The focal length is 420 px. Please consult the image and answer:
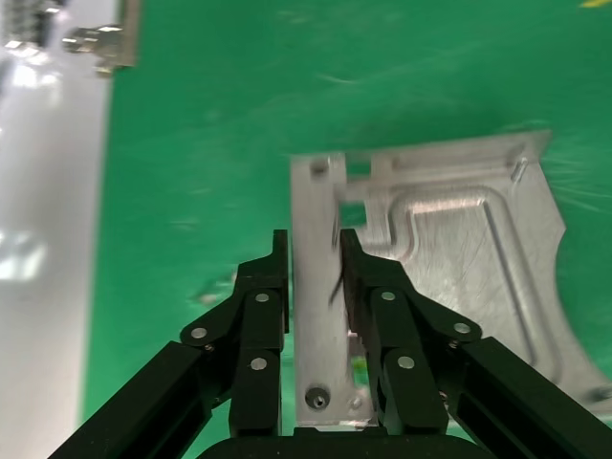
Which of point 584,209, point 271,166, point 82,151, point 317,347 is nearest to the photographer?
point 317,347

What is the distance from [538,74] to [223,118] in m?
0.171

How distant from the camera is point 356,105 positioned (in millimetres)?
229

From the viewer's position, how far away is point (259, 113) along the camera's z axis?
248mm

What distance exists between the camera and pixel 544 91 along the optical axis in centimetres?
20.3

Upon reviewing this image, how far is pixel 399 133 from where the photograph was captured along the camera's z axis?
0.217 m

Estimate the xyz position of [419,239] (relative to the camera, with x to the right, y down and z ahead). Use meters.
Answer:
(0.051, 0.005, 0.191)

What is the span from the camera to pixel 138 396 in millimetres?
86

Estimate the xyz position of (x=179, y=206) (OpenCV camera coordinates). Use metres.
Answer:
(-0.076, -0.014, 0.244)

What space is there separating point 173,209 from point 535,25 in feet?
0.710

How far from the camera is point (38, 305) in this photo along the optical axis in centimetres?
38.9

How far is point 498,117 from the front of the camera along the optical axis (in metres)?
0.205

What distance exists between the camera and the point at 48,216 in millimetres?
419

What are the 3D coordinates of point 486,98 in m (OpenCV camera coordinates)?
(0.089, -0.064, 0.210)

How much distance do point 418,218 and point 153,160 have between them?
0.169m

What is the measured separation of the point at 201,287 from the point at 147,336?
1.61 inches

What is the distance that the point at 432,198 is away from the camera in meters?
0.195

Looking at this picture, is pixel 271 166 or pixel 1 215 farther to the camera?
pixel 1 215

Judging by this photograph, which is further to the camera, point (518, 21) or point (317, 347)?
point (518, 21)

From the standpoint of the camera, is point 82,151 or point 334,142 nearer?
point 334,142

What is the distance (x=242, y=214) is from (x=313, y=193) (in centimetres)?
6.8

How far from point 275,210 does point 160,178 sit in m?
0.084

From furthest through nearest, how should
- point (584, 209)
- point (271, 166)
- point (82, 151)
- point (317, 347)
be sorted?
point (82, 151) > point (271, 166) > point (584, 209) > point (317, 347)
